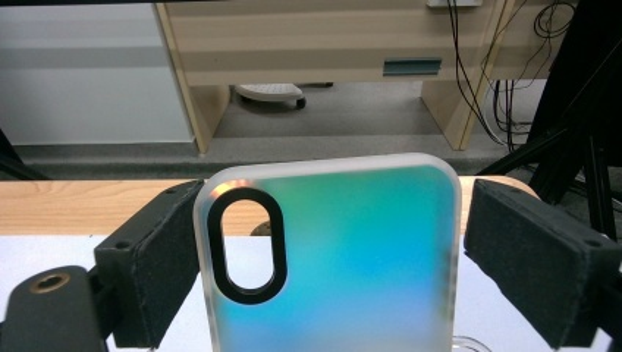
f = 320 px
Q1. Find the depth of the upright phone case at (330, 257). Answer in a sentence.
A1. Looking through the camera, the upright phone case at (330, 257) is about 3.3 in away.

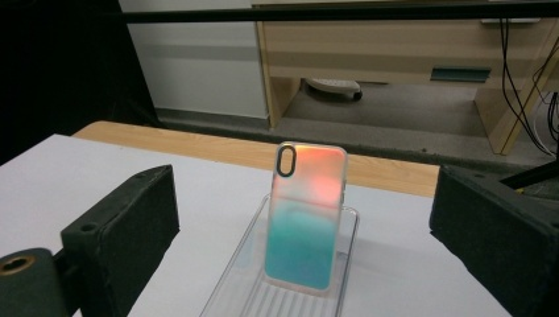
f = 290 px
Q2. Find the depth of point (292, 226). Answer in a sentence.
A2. Looking through the camera, point (292, 226) is about 11.4 in away.

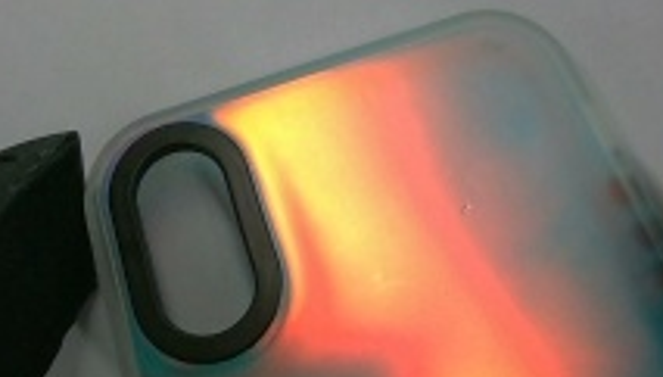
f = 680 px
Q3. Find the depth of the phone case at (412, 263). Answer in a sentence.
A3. Looking through the camera, the phone case at (412, 263) is about 4.0 in away.

